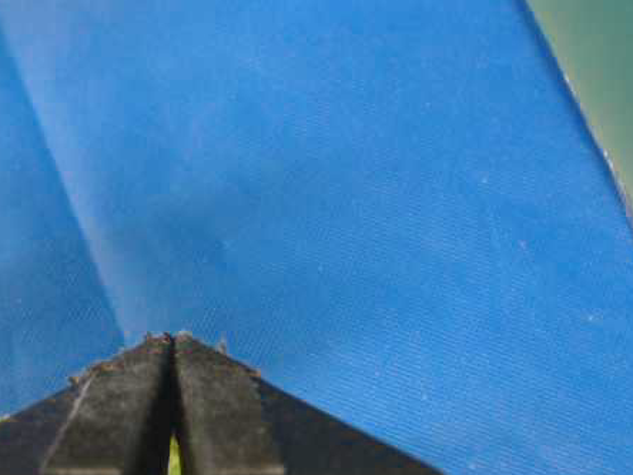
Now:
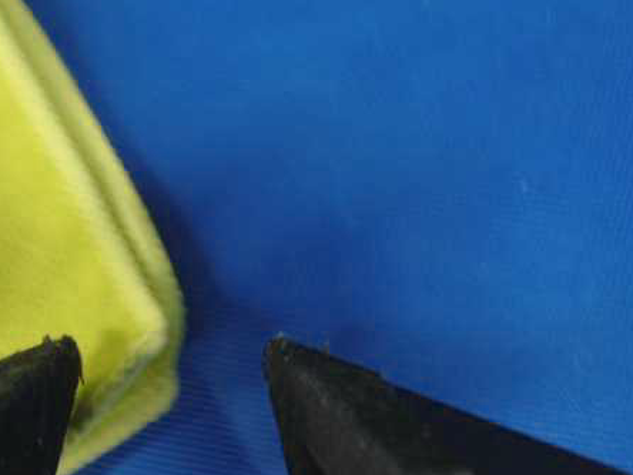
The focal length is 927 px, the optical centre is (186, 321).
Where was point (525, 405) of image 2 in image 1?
out of view
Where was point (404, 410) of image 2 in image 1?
on the gripper
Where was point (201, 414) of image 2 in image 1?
out of view
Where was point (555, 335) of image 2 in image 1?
out of view
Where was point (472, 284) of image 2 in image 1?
out of view
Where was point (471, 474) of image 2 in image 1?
on the gripper
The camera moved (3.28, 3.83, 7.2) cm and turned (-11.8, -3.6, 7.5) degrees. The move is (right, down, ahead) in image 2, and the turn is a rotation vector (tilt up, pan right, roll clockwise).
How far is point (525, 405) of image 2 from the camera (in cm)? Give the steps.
Same point in image 1: out of view, so can't triangulate
Depth by eye ≈ 17.8 cm
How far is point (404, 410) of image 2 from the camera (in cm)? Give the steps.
Same point in image 1: it moves with the camera, so can't triangulate
Depth by eye ≈ 10.5 cm
